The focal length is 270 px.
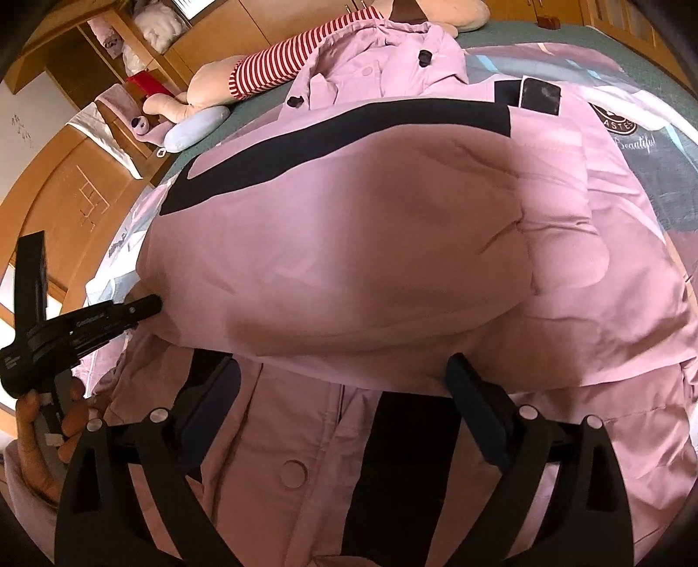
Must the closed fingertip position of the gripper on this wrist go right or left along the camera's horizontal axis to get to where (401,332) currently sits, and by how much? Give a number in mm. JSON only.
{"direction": "right", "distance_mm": 22}

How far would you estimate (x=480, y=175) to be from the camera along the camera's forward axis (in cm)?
10.9

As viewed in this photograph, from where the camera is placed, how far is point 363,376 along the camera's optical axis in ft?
0.407

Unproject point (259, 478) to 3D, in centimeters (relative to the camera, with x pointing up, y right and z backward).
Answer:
(-10.9, -5.0, -11.5)

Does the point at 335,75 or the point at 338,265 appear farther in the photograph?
the point at 335,75

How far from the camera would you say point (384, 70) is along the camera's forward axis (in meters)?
0.242

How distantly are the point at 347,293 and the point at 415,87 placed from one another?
0.256 meters

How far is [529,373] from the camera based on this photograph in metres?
0.094

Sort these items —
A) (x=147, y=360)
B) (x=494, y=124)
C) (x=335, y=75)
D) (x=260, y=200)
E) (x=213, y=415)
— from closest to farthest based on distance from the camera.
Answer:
(x=213, y=415), (x=494, y=124), (x=260, y=200), (x=147, y=360), (x=335, y=75)

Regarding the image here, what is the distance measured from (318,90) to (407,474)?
0.387m

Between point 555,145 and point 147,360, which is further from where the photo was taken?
point 147,360

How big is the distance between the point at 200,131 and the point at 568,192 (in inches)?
38.49

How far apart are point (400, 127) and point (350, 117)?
0.040 meters

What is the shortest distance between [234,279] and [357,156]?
0.332ft

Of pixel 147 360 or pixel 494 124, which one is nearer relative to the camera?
pixel 494 124

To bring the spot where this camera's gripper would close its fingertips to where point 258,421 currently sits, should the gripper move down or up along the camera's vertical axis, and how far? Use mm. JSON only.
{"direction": "down", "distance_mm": 44}

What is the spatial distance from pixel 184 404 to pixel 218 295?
10.2 centimetres

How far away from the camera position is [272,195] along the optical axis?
14.7 cm

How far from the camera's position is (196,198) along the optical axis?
0.187 metres

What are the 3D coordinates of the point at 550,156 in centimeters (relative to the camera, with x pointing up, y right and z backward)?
(6.5, 10.4, -9.5)

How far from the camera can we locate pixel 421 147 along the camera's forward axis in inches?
4.43

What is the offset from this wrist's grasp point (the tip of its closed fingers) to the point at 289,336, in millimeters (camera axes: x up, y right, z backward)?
(9, -31, -6)

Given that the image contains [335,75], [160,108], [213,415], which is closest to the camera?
[213,415]

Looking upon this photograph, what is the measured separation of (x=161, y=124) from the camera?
0.696 m

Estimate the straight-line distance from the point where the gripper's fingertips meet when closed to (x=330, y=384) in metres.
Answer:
0.020

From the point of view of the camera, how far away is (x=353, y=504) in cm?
9.3

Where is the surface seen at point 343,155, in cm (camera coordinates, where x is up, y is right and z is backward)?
(6.6, -0.2, -12.6)
